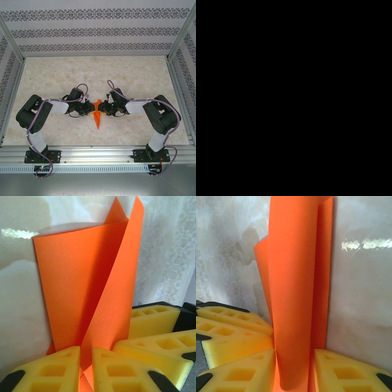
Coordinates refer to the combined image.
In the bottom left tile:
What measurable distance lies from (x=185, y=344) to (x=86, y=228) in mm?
81

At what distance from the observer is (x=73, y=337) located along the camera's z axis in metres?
0.088

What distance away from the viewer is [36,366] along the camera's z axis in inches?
2.53

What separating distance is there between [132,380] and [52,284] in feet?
0.163

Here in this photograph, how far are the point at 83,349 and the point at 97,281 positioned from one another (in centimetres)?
3.9

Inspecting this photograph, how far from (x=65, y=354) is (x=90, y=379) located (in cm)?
2.6

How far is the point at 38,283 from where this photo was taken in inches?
2.62

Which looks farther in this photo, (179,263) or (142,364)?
(179,263)

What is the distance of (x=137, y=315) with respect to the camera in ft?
0.408

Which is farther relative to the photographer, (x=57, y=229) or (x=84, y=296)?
(x=84, y=296)

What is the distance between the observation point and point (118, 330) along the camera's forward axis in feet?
0.310

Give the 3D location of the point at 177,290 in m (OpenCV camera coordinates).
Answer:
(0.183, -0.007, 0.386)

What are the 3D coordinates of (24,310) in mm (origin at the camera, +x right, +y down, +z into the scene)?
(-31, 7, 66)

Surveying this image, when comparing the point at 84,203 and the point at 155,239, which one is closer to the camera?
the point at 84,203

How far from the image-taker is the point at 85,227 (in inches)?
3.09

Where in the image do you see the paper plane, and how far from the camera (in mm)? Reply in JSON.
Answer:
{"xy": [79, 277], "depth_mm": 81}

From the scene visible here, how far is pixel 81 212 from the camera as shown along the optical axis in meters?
0.073

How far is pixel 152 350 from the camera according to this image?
0.083 meters
